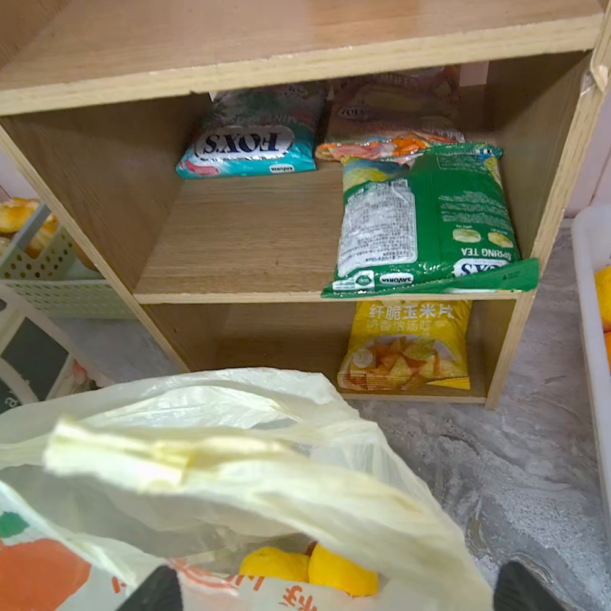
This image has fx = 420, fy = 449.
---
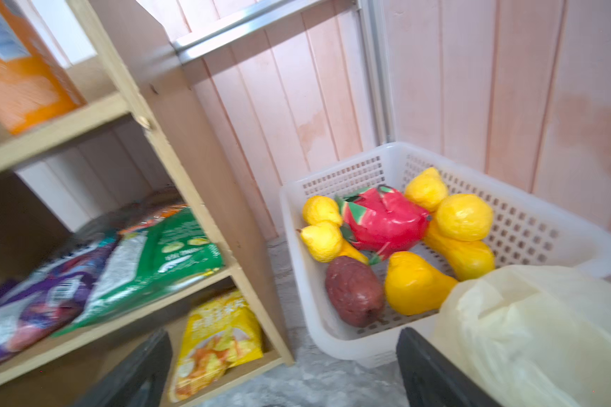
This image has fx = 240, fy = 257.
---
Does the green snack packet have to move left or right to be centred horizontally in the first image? Left.
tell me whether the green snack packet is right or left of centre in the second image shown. Left.
